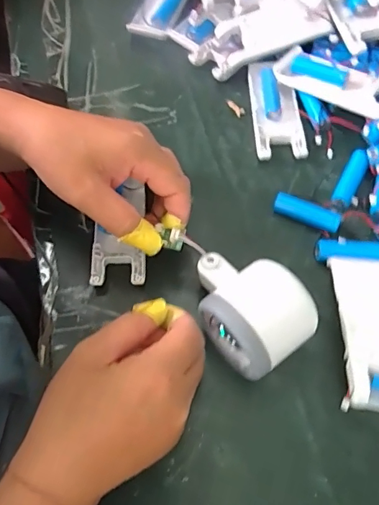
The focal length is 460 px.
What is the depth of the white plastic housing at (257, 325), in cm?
29.6
